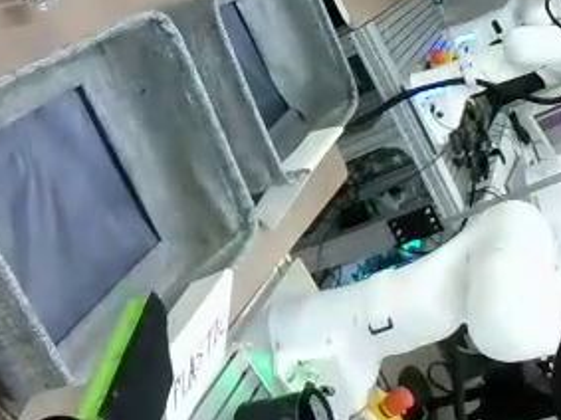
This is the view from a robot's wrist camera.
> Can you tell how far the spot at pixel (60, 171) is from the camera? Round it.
23 in
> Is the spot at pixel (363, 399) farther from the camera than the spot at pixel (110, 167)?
yes
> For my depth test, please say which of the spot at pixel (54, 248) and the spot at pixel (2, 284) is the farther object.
the spot at pixel (54, 248)
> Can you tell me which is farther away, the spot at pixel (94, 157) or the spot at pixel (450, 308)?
the spot at pixel (450, 308)
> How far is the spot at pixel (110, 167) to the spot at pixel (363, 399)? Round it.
21 in
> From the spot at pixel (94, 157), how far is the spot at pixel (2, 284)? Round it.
9 in
